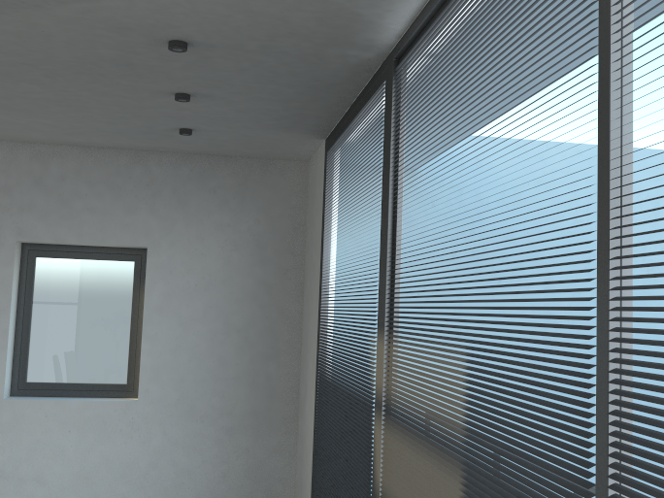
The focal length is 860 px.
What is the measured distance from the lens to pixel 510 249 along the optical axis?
2.18 meters

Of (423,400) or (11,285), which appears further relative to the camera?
(11,285)

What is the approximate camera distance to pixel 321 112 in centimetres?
484

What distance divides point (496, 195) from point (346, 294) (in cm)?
236

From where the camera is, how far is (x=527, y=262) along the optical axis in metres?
2.05

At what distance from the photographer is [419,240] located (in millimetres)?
3113

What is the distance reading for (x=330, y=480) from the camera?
4.67m

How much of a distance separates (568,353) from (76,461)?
16.7ft

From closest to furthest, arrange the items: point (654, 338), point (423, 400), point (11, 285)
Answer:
point (654, 338) → point (423, 400) → point (11, 285)

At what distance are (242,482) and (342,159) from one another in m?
2.70

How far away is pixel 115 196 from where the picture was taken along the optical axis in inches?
247

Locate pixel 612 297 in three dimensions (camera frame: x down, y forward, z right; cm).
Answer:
(9, 156, 51)

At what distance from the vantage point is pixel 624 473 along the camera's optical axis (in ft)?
4.83

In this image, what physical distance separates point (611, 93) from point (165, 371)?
5.10 m

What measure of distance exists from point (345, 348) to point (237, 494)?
7.40 ft

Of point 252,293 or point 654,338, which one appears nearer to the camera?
point 654,338

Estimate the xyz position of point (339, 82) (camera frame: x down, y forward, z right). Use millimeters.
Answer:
(-817, 4187, 36)

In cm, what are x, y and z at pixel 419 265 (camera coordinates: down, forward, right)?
(6, 295, 30)

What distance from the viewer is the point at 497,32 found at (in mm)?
2349

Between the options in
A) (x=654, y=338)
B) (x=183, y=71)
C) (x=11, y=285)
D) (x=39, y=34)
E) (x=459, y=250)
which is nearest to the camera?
(x=654, y=338)

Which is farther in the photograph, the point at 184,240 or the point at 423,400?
the point at 184,240

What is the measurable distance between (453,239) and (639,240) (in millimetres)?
1220

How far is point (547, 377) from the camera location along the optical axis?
1839 millimetres
